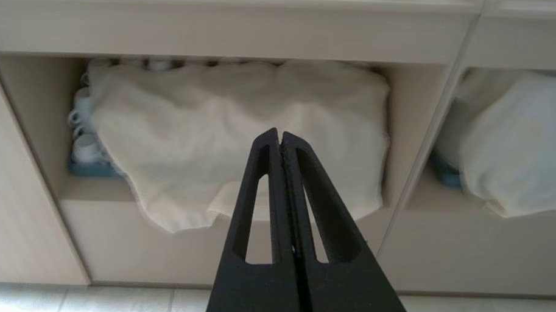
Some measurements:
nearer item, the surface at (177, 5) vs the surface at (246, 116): the surface at (177, 5)
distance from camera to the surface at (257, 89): 93.7 centimetres
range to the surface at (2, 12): 59.8 centimetres
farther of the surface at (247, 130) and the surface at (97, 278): the surface at (97, 278)
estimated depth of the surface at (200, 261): 107.5 centimetres
